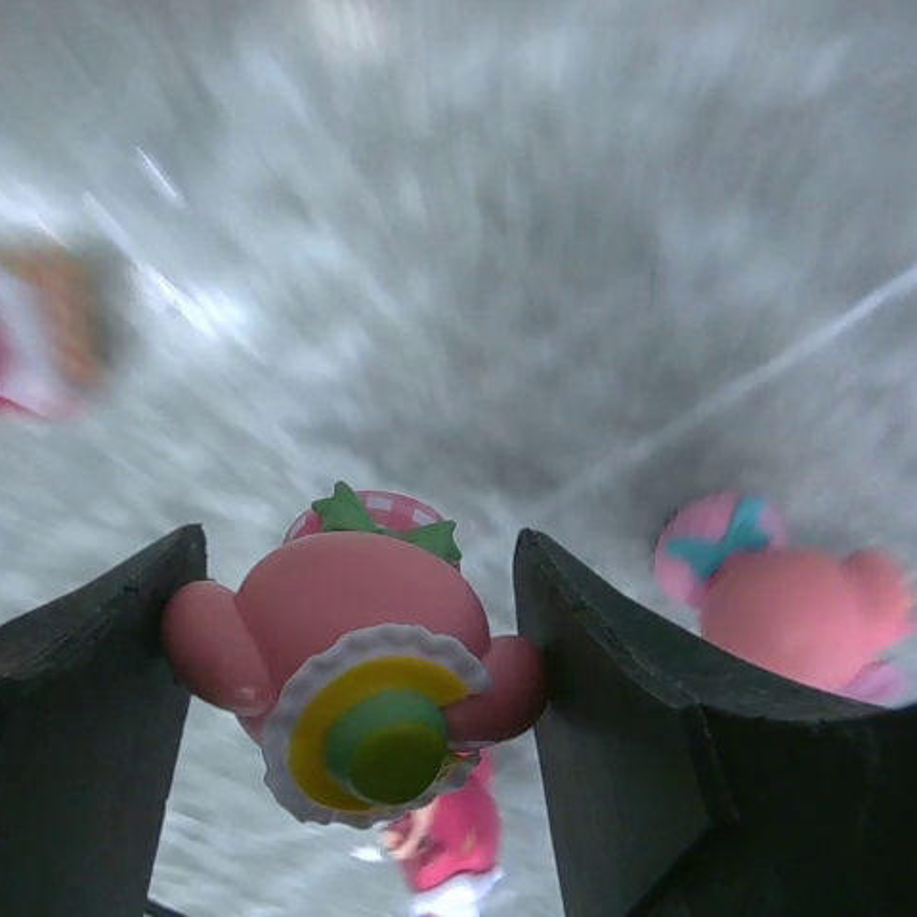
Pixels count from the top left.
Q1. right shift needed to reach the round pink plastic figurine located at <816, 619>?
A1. yes

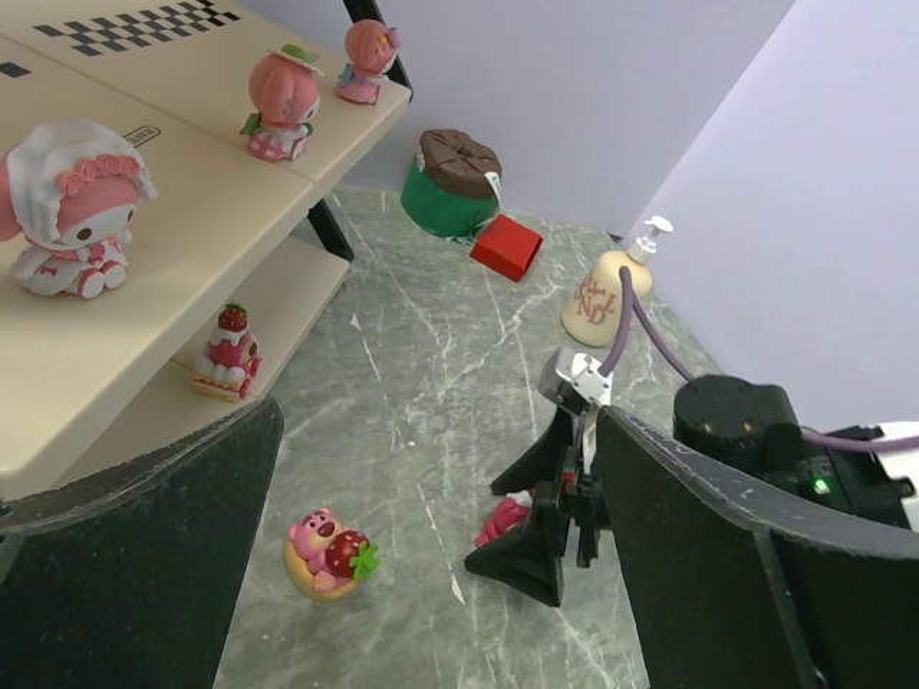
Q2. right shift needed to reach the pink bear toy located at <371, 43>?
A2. no

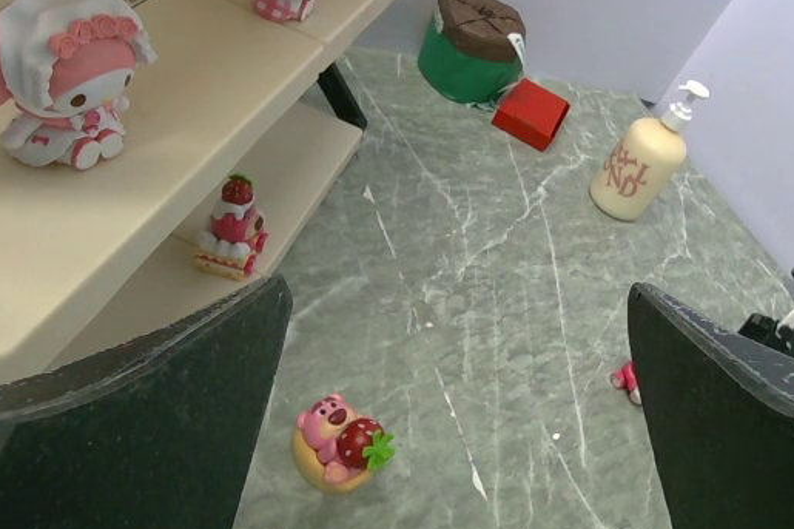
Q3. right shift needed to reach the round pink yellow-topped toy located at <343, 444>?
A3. no

